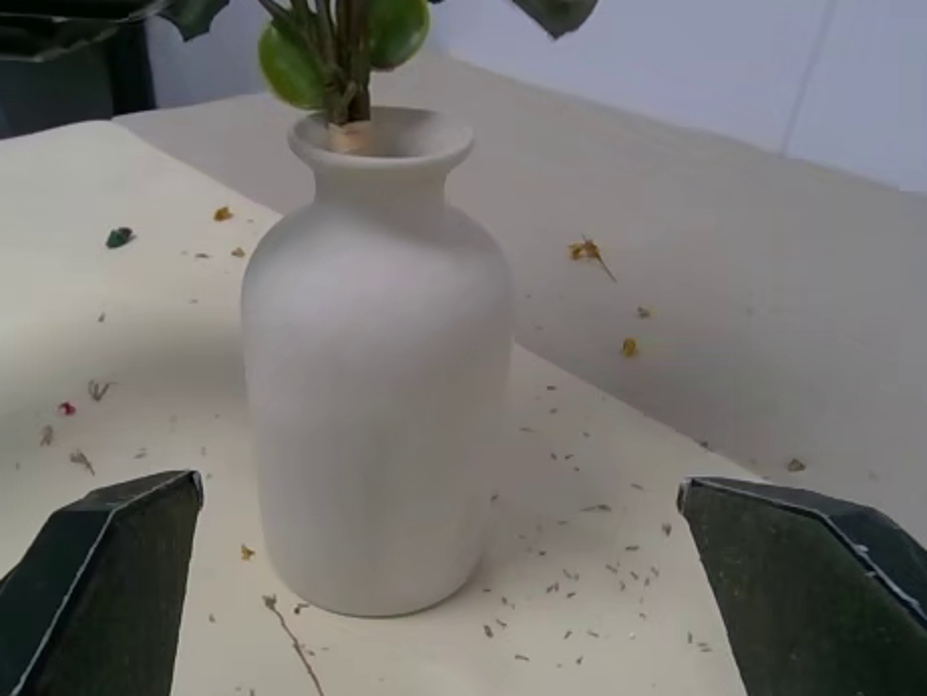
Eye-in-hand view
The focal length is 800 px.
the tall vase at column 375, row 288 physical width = 71 mm
